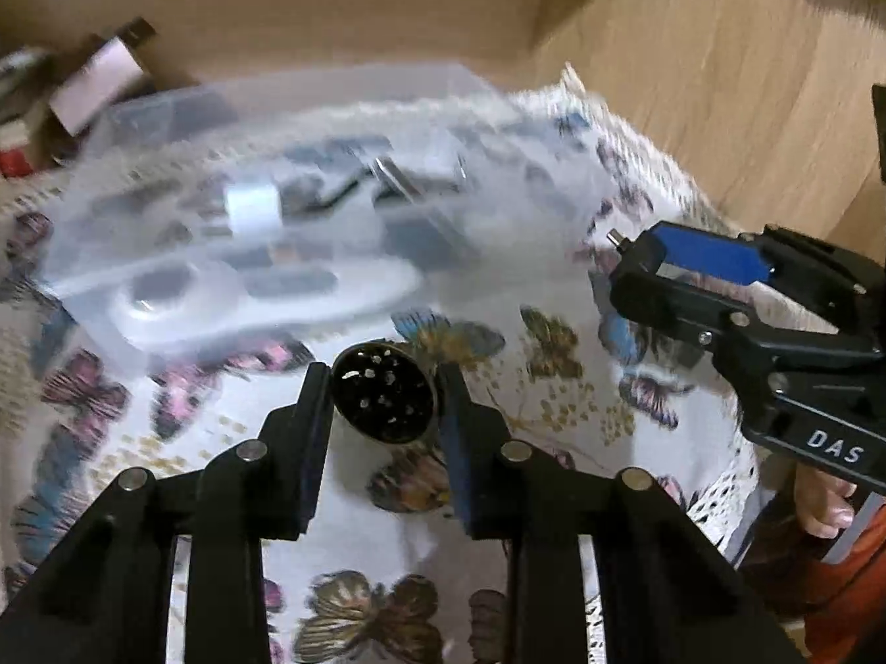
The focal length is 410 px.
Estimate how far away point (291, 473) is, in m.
0.075
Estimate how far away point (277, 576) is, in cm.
11.4
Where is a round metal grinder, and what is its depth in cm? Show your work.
Position in the image: (379, 386)
Edges: (341, 353), (425, 432)
Span in the image = √((425 - 341)² + (432 - 353)²) = 115 px
Physical span ≈ 3.2 cm
Depth = focal length × physical span / span in the image = 410 × 3.2 / 115 = 11.4 cm
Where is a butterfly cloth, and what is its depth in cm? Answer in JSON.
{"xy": [383, 606], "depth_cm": 11.0}
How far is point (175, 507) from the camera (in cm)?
6.1
